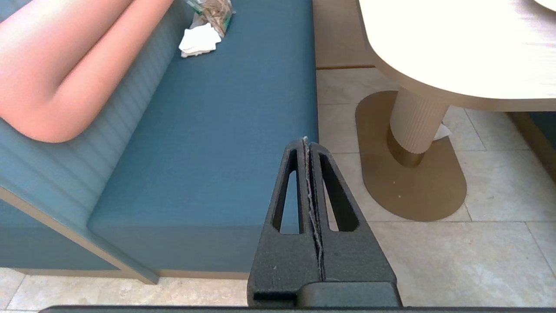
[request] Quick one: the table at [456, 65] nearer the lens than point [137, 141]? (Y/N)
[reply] Y.
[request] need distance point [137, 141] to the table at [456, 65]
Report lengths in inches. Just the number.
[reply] 27.4
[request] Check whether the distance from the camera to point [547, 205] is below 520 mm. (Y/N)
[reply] N.
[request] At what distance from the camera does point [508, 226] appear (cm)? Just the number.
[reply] 92.3
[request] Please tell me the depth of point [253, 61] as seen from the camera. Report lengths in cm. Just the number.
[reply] 89.1
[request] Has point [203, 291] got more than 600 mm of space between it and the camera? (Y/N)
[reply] Y.
